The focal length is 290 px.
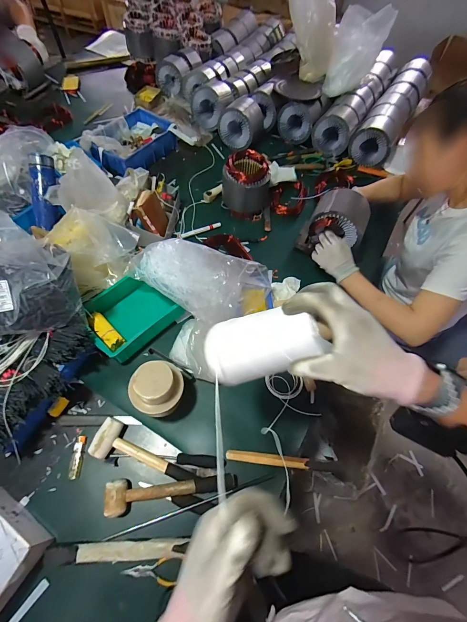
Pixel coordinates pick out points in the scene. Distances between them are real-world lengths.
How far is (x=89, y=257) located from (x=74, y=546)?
2.025 feet

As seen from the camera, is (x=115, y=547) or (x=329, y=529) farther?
(x=329, y=529)

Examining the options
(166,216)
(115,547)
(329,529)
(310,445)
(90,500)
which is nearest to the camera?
(115,547)

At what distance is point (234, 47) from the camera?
151.3cm

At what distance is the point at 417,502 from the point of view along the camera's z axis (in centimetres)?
131.6

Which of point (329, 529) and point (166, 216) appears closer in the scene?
point (166, 216)

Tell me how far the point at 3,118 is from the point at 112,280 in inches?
41.21

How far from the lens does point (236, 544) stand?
23.6 cm

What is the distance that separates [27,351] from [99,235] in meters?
0.326

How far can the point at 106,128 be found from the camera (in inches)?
44.73

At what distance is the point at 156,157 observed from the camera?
45.16 inches

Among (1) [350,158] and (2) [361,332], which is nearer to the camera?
(2) [361,332]

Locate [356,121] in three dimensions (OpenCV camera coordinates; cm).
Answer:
(51.3, -79.0, 120.1)

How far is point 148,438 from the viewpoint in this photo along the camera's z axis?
26.31 inches

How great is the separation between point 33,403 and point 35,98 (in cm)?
138.4

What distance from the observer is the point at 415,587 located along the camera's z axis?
3.824ft

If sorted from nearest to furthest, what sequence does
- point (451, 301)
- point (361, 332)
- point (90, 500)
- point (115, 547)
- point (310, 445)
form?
point (361, 332) → point (115, 547) → point (90, 500) → point (451, 301) → point (310, 445)

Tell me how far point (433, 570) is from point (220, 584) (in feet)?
5.034

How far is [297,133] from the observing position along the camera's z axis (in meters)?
1.265

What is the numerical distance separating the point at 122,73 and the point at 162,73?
0.290 m

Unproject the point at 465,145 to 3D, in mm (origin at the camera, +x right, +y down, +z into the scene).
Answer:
(553, -396, 688)

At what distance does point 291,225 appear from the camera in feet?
3.317

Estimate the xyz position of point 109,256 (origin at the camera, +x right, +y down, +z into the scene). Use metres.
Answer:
(-0.321, -0.141, 0.748)
